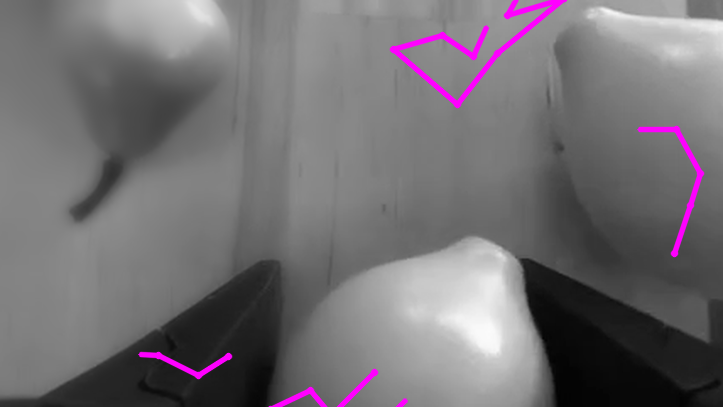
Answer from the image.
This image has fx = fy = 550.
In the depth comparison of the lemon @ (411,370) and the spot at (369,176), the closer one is the lemon @ (411,370).
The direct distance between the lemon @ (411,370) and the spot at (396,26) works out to 7.6 cm.
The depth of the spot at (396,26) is 11.9 cm.
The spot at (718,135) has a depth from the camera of 7.9 cm.
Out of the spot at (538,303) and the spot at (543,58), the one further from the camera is the spot at (543,58).
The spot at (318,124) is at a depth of 11.5 cm.
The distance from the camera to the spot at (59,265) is 10.9 cm.
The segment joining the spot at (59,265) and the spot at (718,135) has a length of 11.8 cm.
